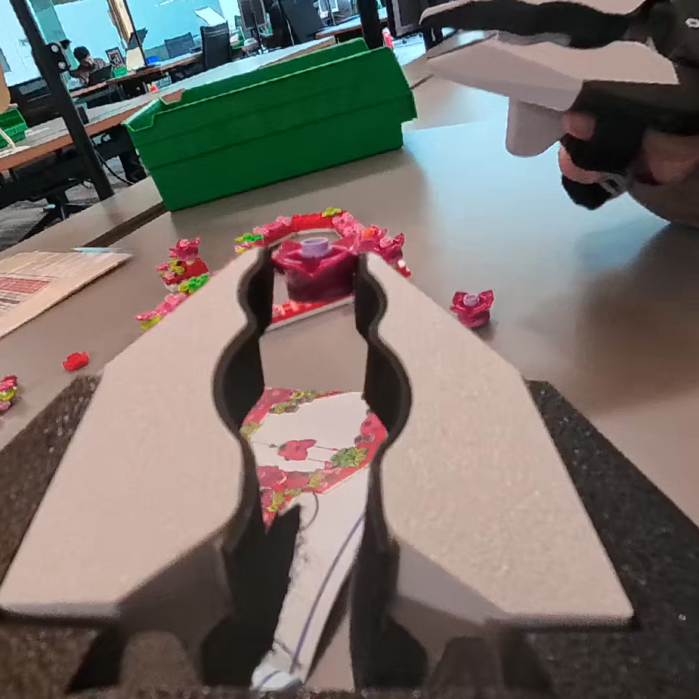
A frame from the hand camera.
**Question:** Guess how far the point at (82, 490) is from the lens. No need to be exact.
**Answer:** Approx. 7 cm

**Question:** Tell me how far it is between the point at (45, 323) and the point at (82, 490). No need to be exact.
**Answer:** Approx. 43 cm

**Question:** How far does the point at (308, 446) lie from the point of view of this shot? No need to be exact.
**Answer:** Approx. 25 cm

**Question:** Estimate depth: the point at (494, 160). No need to be exact.
**Answer:** Approx. 54 cm

**Question:** Can you tell how far the point at (363, 461) is from the camera? No need to be exact.
**Answer:** Approx. 24 cm

**Question:** Estimate the camera's range to the point at (45, 323). No need to be exact.
**Answer:** Approx. 45 cm

**Question:** I'd like the distance from the camera to the point at (644, 60). No need to be exact.
**Answer:** Approx. 26 cm

